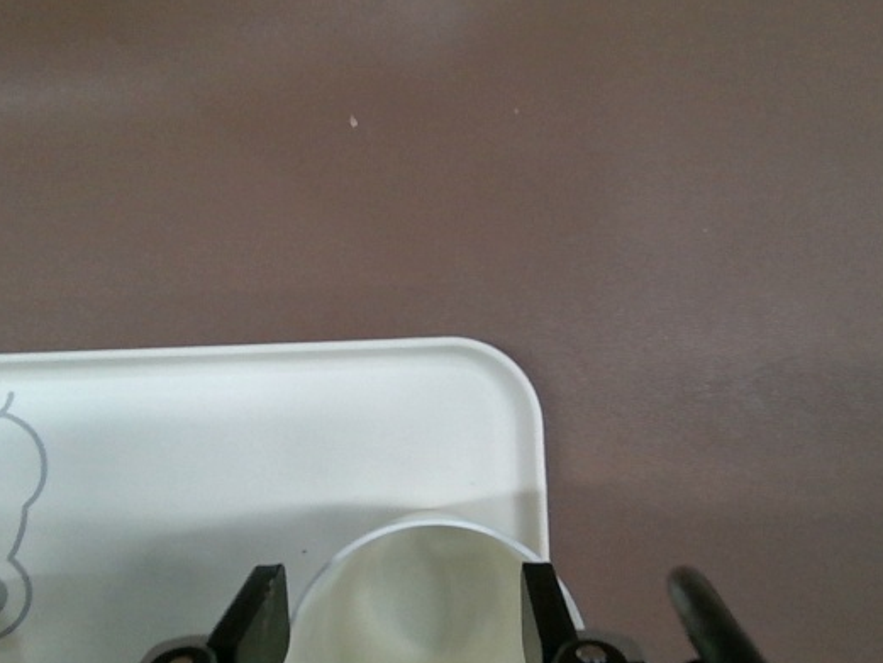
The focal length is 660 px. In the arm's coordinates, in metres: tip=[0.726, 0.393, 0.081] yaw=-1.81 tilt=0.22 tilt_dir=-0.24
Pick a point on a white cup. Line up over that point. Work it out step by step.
White cup: pixel (404, 662)
Spot straight below the gripper: (413, 539)
Gap right in the image ~ -0.003 m
Gap up in the image ~ -0.041 m
Image right, in the arm's axes = (cos(yaw), sin(yaw)) = (cos(-1.81), sin(-1.81)) = (-0.237, -0.972)
Image up, in the arm's axes = (-sin(yaw), cos(yaw)) = (0.972, -0.237)
Move = gap right * image right + gap up * image up = -0.003 * (-0.237, -0.972) + (-0.041) * (0.972, -0.237) = (-0.039, 0.013) m
Target = tip + move = (0.726, 0.393) + (-0.039, 0.013) = (0.687, 0.406) m
Length of the move = sqrt((-0.039)**2 + 0.013**2) = 0.041 m
Already lined up (within 0.02 m)? 0.041 >= 0.02, so no
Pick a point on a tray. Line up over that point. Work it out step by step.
Tray: pixel (99, 494)
Spot straight below the gripper: (413, 539)
Gap right in the image ~ -0.117 m
Gap up in the image ~ 0.017 m
Image right, in the arm's axes = (cos(yaw), sin(yaw)) = (cos(-1.81), sin(-1.81)) = (-0.237, -0.972)
Image up, in the arm's axes = (-sin(yaw), cos(yaw)) = (0.972, -0.237)
Move = gap right * image right + gap up * image up = -0.117 * (-0.237, -0.972) + 0.017 * (0.972, -0.237) = (0.044, 0.110) m
Target = tip + move = (0.726, 0.393) + (0.044, 0.110) = (0.770, 0.503) m
Length of the move = sqrt(0.044**2 + 0.110**2) = 0.118 m
Already lined up (within 0.02 m)? 0.118 >= 0.02, so no
